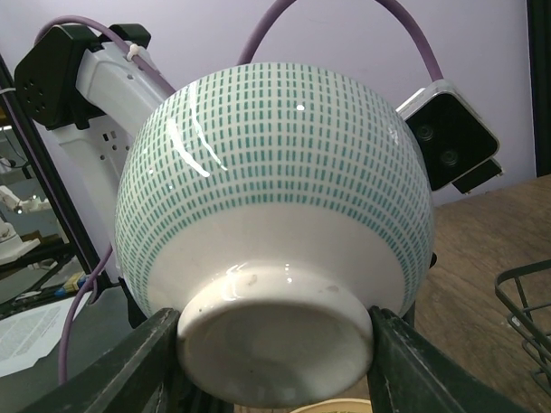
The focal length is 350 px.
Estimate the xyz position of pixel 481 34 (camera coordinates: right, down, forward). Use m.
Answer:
(0.405, -0.338, 0.689)

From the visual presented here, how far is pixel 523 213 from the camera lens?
0.607m

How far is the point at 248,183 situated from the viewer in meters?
0.079

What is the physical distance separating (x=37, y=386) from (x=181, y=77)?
570mm

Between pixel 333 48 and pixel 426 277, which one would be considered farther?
pixel 333 48

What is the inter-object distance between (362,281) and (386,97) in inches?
27.79

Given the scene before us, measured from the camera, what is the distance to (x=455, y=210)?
687 mm

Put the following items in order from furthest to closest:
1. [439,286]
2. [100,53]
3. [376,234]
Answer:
[439,286] > [100,53] > [376,234]

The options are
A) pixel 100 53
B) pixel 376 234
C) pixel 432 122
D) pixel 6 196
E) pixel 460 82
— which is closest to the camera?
pixel 376 234

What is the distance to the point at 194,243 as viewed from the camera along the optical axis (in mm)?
82

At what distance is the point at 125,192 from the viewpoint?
9.5 centimetres

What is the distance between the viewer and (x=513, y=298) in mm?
432

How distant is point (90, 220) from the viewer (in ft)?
2.482

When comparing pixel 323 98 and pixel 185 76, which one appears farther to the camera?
pixel 185 76

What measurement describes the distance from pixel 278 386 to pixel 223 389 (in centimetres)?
1.4

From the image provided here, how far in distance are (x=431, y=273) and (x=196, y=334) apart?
1.685 ft

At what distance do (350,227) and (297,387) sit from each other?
0.152ft

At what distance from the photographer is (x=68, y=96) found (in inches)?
13.01

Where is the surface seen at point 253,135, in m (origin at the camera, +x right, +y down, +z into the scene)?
(-0.005, -0.016, 0.081)

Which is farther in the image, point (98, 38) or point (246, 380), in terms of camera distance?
point (98, 38)

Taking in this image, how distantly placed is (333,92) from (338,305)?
5.2 cm

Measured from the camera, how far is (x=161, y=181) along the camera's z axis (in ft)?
0.280

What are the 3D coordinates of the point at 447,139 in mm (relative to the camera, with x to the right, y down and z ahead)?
(84, -33, 173)
